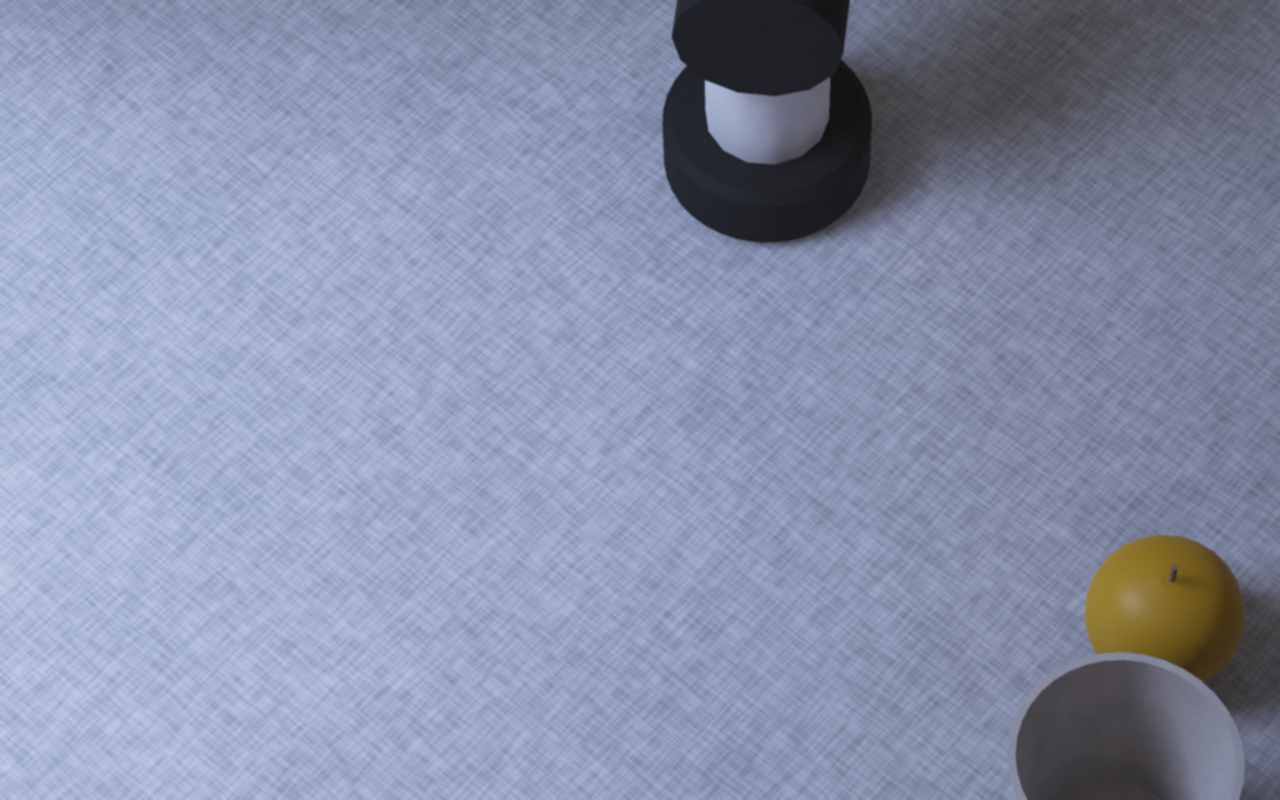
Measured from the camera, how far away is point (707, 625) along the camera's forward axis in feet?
4.39

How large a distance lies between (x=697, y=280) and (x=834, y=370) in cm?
7.1

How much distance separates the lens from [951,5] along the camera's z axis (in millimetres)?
1488

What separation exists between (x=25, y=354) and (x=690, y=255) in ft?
0.91

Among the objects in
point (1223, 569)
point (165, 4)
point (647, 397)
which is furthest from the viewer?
point (165, 4)

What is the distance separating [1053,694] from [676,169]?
0.979 feet

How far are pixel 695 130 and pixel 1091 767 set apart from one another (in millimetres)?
315

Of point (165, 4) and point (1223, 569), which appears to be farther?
point (165, 4)

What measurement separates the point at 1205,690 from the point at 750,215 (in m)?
0.30

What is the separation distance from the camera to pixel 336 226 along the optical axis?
4.723 feet

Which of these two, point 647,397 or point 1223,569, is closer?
point 1223,569

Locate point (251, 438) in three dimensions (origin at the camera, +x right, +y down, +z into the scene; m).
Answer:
(-0.157, 0.016, 1.388)

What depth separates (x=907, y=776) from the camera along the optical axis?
130.4 cm

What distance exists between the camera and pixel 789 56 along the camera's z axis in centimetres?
132.3

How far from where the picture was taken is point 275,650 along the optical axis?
1339mm

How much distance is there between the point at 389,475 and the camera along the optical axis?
1.38 m

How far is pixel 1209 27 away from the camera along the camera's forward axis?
147.8cm

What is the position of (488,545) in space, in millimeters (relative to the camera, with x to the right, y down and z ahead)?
(-60, 58, 1360)

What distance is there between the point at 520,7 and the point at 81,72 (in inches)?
7.56

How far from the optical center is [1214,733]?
1.24m

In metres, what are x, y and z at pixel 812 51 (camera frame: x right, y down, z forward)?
(0.066, -0.134, 1.318)

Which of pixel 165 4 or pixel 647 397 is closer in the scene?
pixel 647 397

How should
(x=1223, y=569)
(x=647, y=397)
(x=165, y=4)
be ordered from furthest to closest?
(x=165, y=4)
(x=647, y=397)
(x=1223, y=569)
